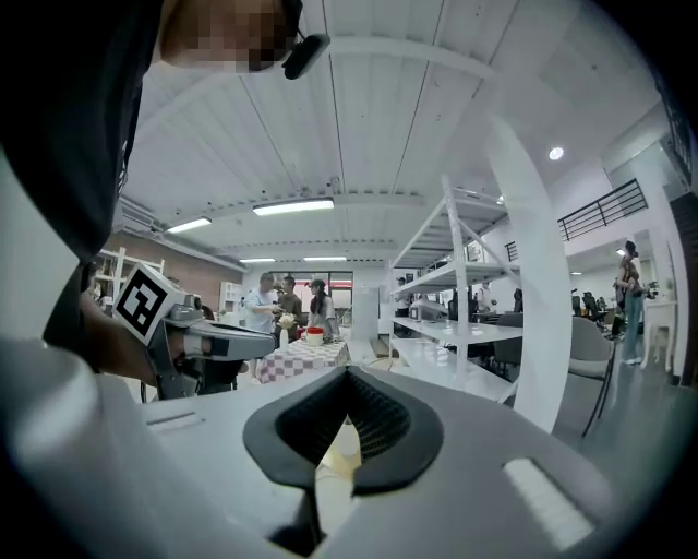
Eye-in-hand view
Prompt: Need the farther of pixel 436,167 and pixel 276,369 from the camera. Format: JSON
Response: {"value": "pixel 436,167"}

Prompt: Report the point-to-point distance between pixel 204,209 and pixel 332,134. Use meters. Format: JSON
Response: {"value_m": 2.72}

Prompt: does pixel 223,352 sit closer to the lens than pixel 332,134 does
Format: JSON
Response: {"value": true}

Prompt: Find the distance between pixel 328,268 and the camera. Use meters. Format: JSON
Response: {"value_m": 4.76}

Prompt: What's the camera's distance to pixel 446,142, in meters? Format: JSON
Response: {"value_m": 1.29}

Prompt: please estimate depth for pixel 204,209
Use meters. Format: JSON
Response: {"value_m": 2.34}

Prompt: Find the distance between pixel 223,352 and pixel 436,167. Use meters. Format: JSON
Response: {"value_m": 2.52}

